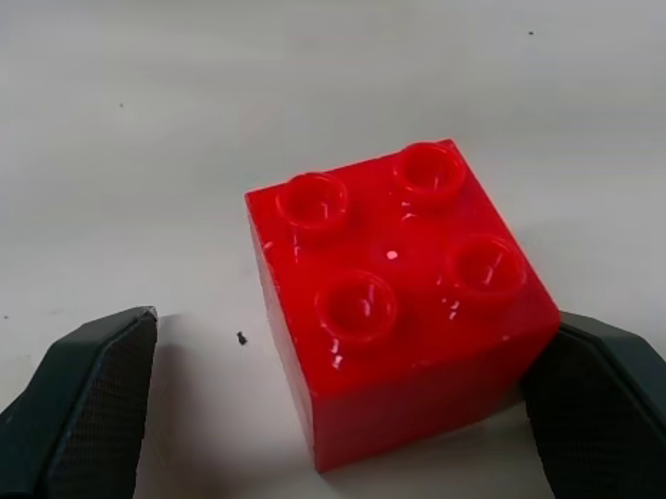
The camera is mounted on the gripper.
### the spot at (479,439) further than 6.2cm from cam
Yes.

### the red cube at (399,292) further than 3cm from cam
Yes.

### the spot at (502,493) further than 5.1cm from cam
Yes.

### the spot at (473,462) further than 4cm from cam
Yes.

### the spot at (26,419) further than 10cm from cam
No.

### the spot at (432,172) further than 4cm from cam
Yes.

